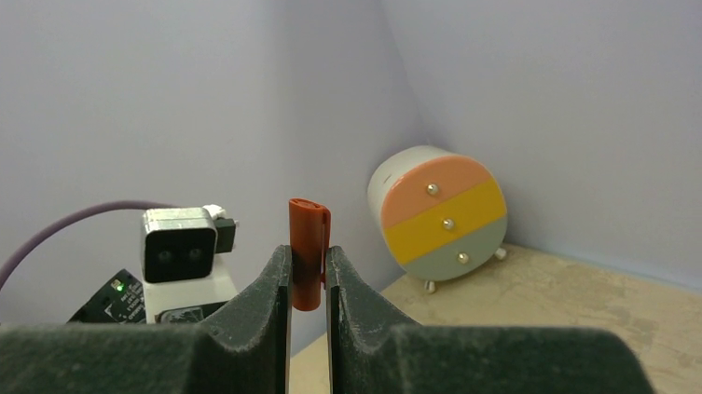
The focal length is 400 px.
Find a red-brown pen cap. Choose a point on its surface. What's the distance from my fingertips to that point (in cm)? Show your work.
Where the fingertips would meet: at (310, 254), depth ≈ 15.0 cm
Red-brown pen cap: at (307, 252), depth ≈ 14.4 cm
Ahead = object depth − fingertip depth = 14.4 − 15.0 = -0.6 cm
Right of the fingertips ≈ -0.1 cm
Down from the fingertips ≈ -0.1 cm
Straight-line distance = √(ahead² + right² + down²) = √((-0.6)² + (-0.1)² + (-0.1)²) = 0.6 cm
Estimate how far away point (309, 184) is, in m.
0.835
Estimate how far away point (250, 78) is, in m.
0.753
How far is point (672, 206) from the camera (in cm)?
55.3
